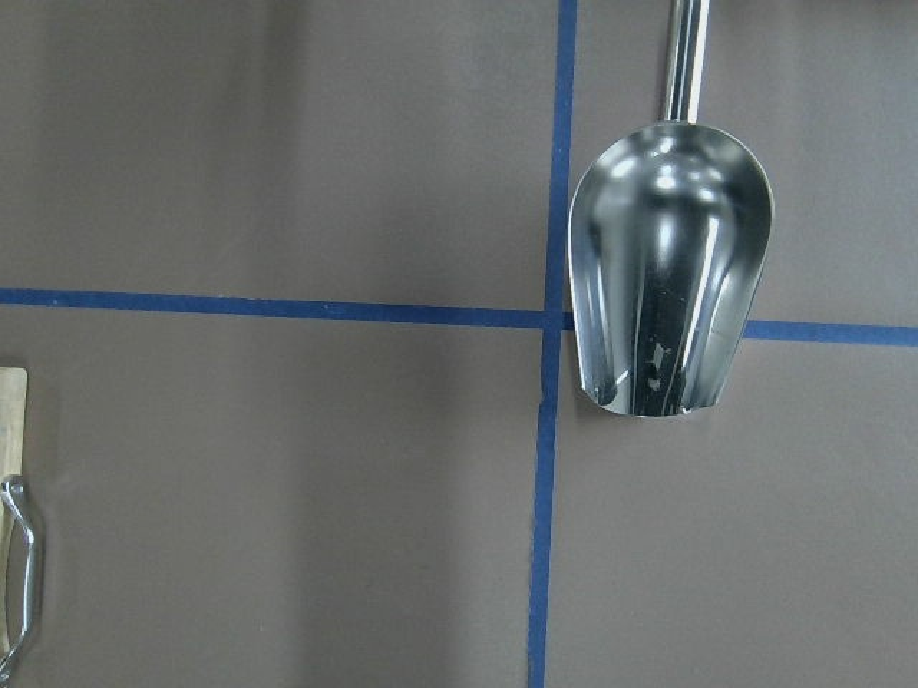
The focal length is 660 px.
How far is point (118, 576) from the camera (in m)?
0.377
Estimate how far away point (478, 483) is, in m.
0.364
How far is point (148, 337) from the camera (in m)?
0.382
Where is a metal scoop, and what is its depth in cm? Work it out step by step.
Location: (670, 208)
Opposite edges: (576, 188), (769, 229)
Size in pixels = √((769 - 576)² + (229 - 188)²) = 197 px
Actual size ≈ 9.4 cm
Distance from the camera = focal length · actual size / size in pixels = 660 · 9.4 / 197 = 31.5 cm
